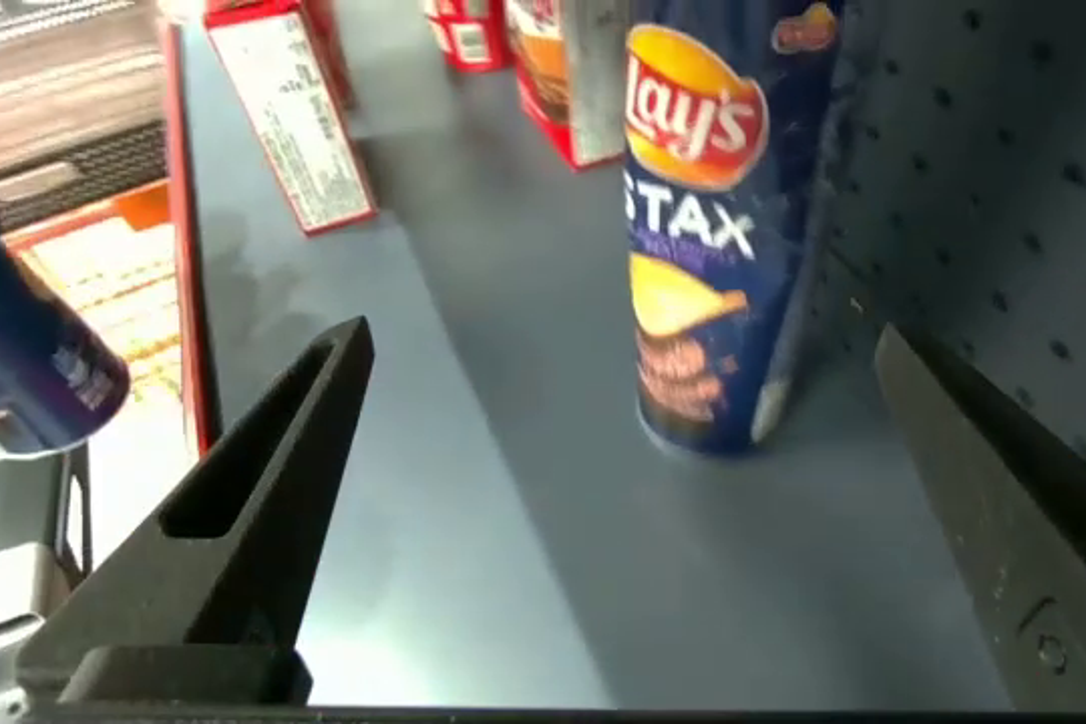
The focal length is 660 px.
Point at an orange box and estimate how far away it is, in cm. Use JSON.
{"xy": [266, 37], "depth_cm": 32.7}
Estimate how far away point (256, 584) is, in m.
0.079
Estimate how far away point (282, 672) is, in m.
0.063
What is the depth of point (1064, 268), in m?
0.207
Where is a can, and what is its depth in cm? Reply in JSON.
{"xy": [731, 61], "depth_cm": 16.3}
